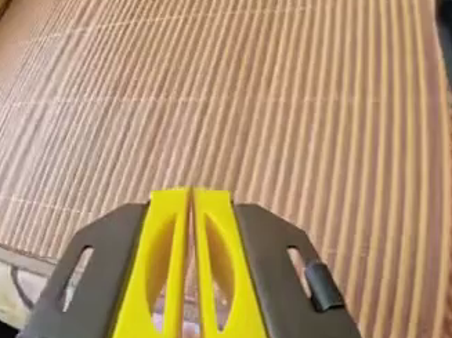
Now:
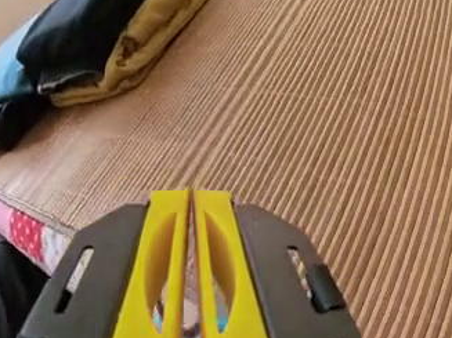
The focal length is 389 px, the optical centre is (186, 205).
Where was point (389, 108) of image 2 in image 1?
[240, 12]
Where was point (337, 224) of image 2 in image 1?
[194, 148]
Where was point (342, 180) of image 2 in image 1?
[193, 103]
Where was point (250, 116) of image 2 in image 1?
[90, 55]
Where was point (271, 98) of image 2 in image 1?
[111, 30]
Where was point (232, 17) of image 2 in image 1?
out of view
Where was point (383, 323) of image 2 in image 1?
hidden
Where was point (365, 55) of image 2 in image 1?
out of view
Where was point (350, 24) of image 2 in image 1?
out of view
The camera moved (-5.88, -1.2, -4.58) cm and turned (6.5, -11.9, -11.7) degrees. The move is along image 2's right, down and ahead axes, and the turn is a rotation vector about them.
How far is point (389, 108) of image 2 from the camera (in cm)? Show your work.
In image 1: (240, 12)
Lens distortion: too large to triangulate
Estimated depth ≈ 32.1 cm
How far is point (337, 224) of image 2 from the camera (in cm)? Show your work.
In image 1: (194, 148)
Lens distortion: too large to triangulate
Estimated depth ≈ 28.8 cm
